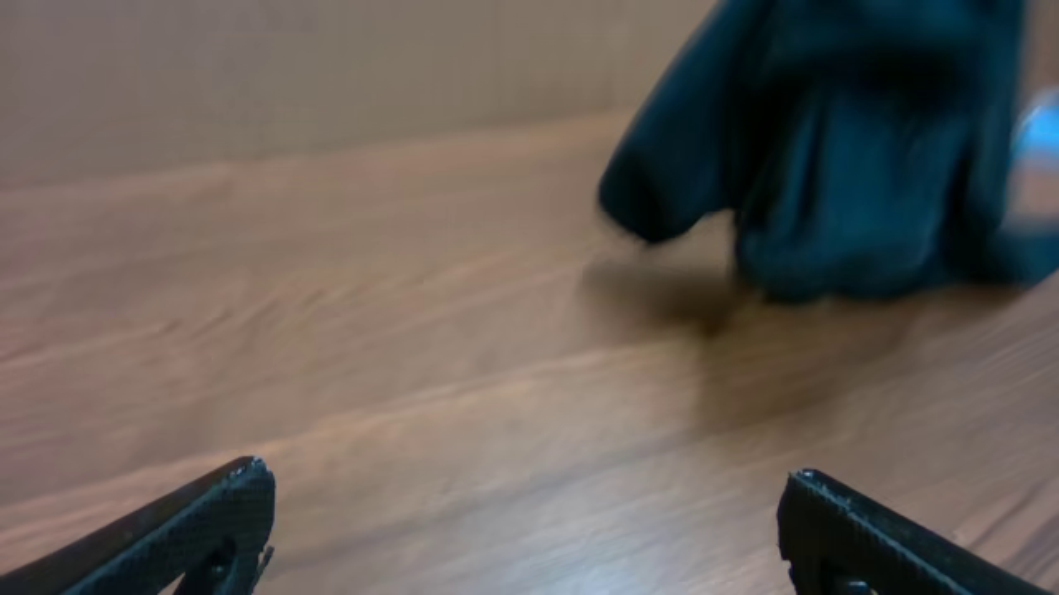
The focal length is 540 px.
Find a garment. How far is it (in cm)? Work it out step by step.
Pixel: (824, 118)
Endpoints: (618, 150), (1010, 150)
Size in pixels = 1010 − 618 = 392 px
Actual size ≈ 21.8 cm
Depth = focal length × actual size / size in pixels = 540 × 21.8 / 392 = 30.0 cm
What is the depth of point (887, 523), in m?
0.071
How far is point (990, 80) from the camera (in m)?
0.270
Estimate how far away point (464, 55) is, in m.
0.574
